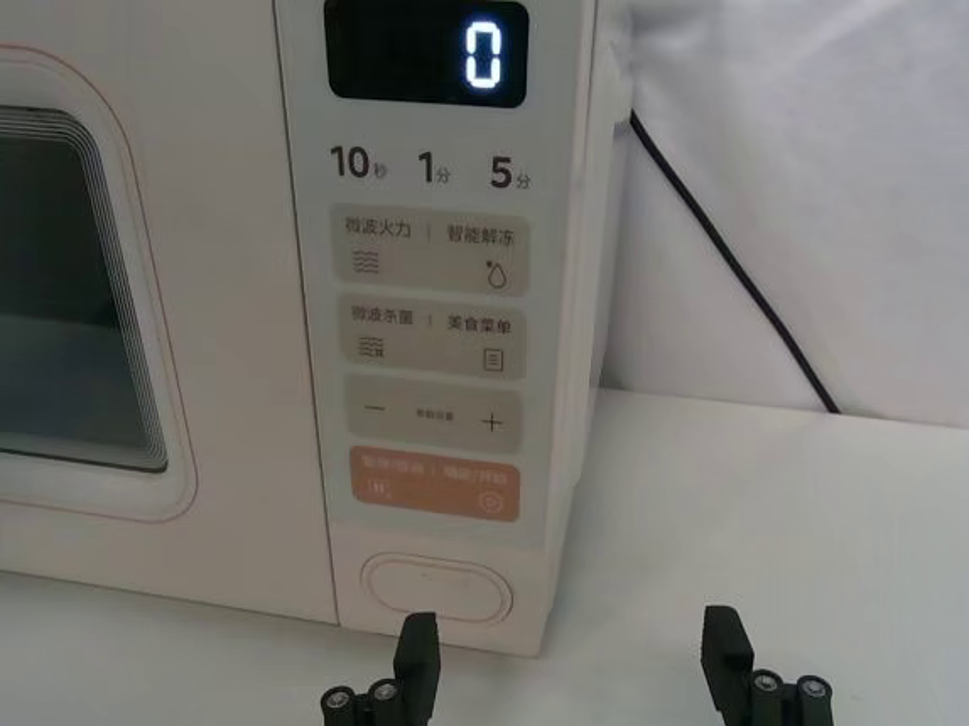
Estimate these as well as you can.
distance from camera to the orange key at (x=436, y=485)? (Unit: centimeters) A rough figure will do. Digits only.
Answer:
22
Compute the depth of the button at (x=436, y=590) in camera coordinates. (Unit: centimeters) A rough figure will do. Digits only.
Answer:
24
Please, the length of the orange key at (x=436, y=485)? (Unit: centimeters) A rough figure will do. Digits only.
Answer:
6
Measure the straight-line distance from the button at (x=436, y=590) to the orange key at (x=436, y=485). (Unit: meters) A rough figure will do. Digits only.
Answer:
0.05
